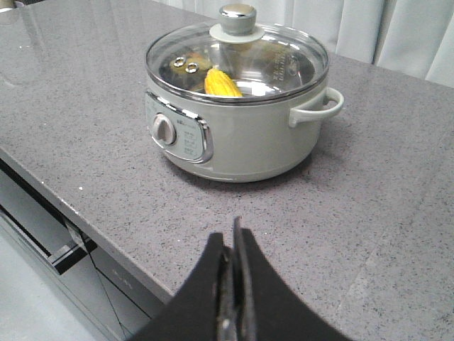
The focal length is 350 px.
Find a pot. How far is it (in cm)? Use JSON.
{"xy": [248, 136], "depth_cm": 39.7}
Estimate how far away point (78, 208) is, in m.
0.443
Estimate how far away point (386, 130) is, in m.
0.567
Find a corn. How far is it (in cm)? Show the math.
Location: (221, 84)
Opposite edges: (204, 80), (235, 83)
Size in pixels = √((235 − 204)² + (83 − 80)²) = 31 px
Physical size ≈ 4.7 cm
Depth = focal length × physical size ÷ size in pixels = 350 × 4.7 ÷ 31 = 53.1 cm
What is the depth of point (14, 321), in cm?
113.2
